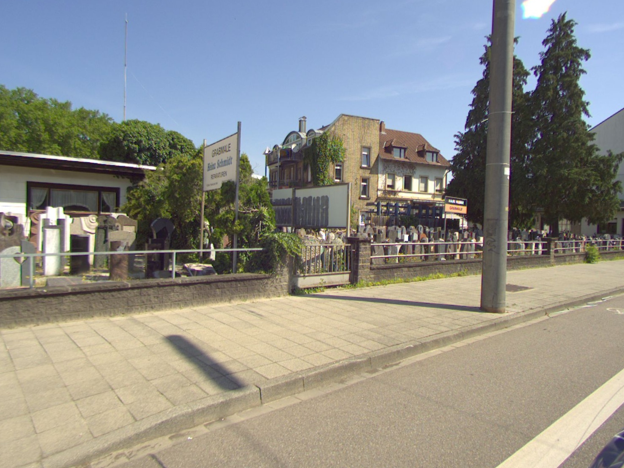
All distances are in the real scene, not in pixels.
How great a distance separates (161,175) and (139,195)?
70 centimetres

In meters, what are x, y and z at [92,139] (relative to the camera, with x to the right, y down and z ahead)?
(-8.36, -3.46, 15.53)

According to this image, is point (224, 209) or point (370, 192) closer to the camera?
point (224, 209)

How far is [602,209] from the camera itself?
94.8ft

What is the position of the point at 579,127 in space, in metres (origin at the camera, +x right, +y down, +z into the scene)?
(16.74, -6.43, 26.97)

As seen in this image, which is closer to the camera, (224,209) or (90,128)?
(224,209)

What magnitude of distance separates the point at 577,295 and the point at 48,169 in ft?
53.3

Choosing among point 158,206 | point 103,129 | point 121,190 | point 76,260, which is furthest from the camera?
point 103,129

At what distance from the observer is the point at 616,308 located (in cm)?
856

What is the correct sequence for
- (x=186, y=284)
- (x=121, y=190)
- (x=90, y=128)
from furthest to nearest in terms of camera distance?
(x=90, y=128) > (x=121, y=190) > (x=186, y=284)

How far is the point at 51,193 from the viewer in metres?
14.5

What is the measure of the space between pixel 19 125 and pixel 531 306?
82788 millimetres

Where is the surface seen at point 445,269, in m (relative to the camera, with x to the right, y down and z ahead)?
(3.52, 0.90, 11.27)

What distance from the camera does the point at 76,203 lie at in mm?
15047

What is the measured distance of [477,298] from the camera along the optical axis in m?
6.95

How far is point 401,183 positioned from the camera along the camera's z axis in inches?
1901

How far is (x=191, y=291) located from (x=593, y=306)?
790cm

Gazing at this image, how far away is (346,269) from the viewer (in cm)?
875

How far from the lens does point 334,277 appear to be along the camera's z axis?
8.70 meters

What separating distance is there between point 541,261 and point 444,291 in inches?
340

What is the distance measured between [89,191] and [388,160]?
1343 inches

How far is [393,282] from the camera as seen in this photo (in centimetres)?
965

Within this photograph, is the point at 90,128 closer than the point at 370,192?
Yes
